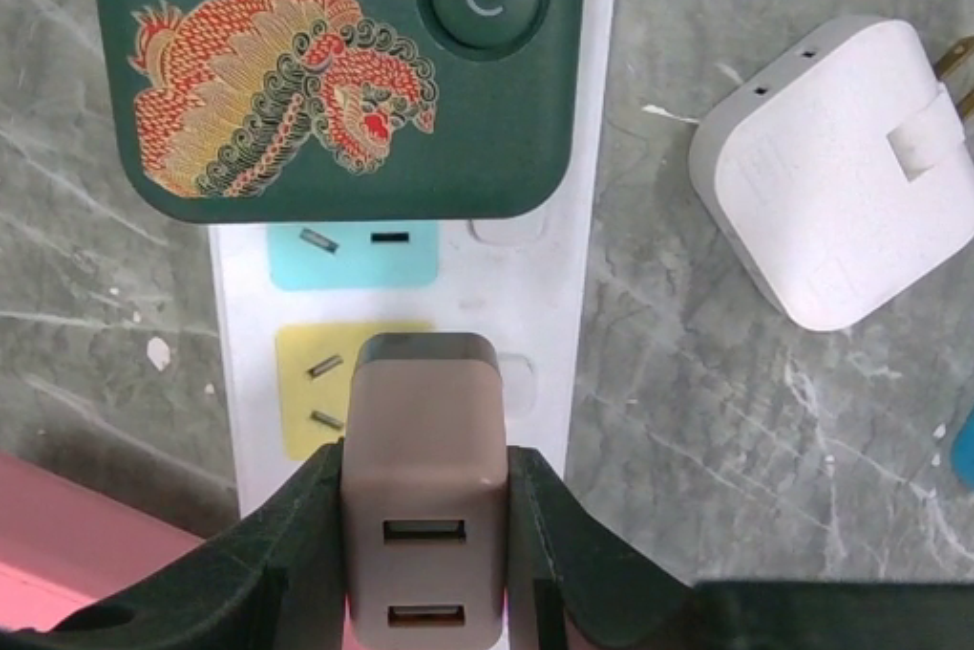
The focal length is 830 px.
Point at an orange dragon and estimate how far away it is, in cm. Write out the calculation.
Pixel: (274, 67)
Endpoints: (141, 71), (383, 24)
Span in the image = sqrt((383 - 141)^2 + (71 - 24)^2) = 247 px
True span ≈ 2.8 cm
Distance from the camera = focal length * true span / span in the image = 830 * 2.8 / 247 = 9.4 cm
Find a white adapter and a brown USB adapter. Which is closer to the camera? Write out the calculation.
White adapter: pixel (835, 178), depth ≈ 19.1 cm
Brown USB adapter: pixel (424, 436), depth ≈ 13.0 cm
Comparison: 13.0 < 19.1
Closer to the camera: brown USB adapter
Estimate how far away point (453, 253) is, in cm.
17.1
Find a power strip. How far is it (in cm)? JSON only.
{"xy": [503, 291], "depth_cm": 17.6}
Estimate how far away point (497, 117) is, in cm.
10.2
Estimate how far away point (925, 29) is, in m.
0.194
